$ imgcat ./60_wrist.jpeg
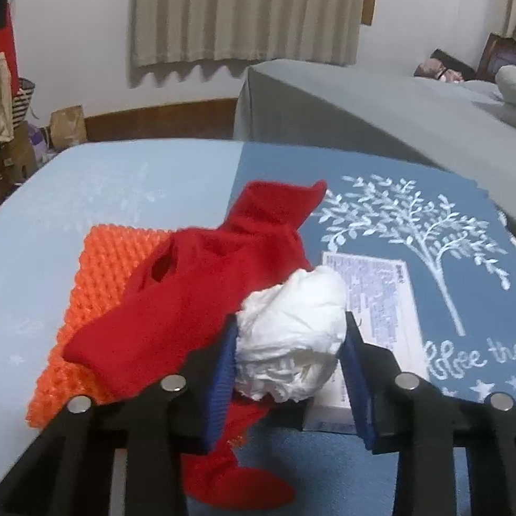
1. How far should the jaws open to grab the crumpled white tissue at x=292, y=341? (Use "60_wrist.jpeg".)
3.6 centimeters
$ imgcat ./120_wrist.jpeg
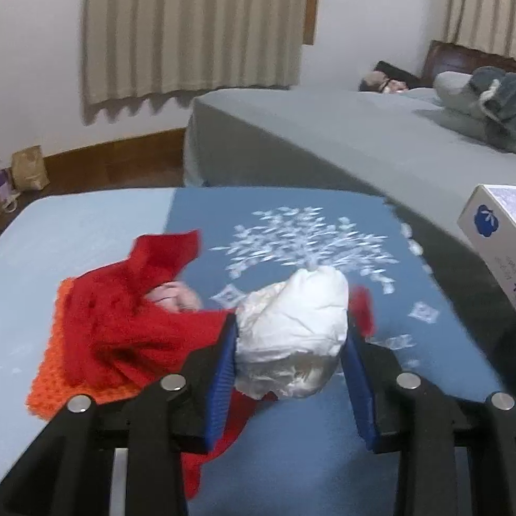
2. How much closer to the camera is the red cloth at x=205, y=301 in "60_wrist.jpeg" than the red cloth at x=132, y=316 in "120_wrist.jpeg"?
10.7 centimeters
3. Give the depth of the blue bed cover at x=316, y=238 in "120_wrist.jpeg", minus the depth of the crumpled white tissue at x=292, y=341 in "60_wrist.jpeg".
30.0 centimeters
